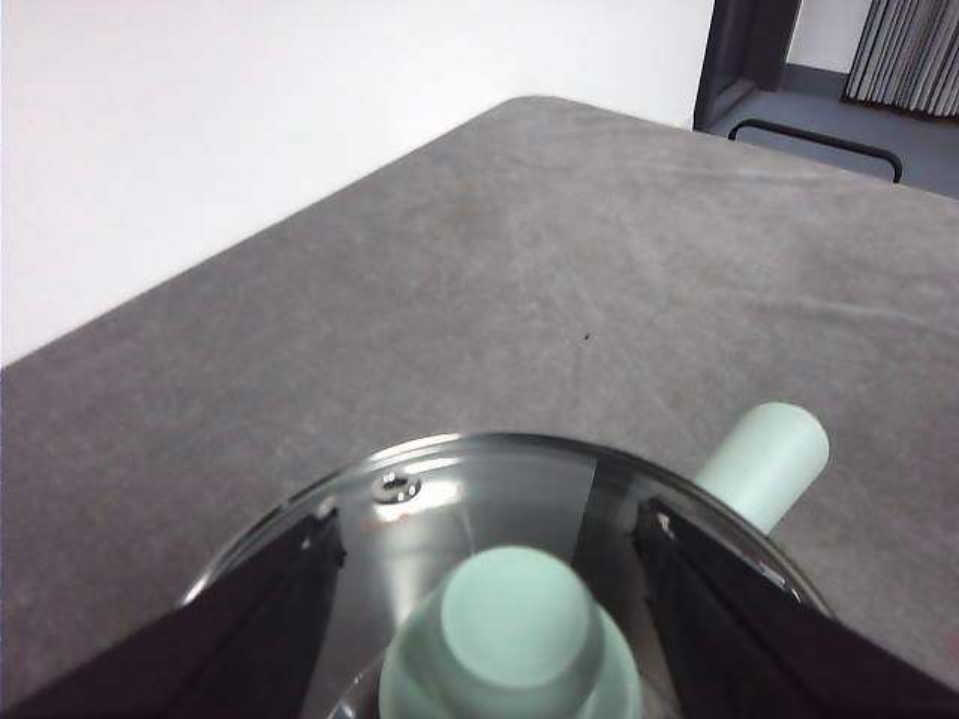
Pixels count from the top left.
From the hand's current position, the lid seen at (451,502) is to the left.
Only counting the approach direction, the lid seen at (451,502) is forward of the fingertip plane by six centimetres.
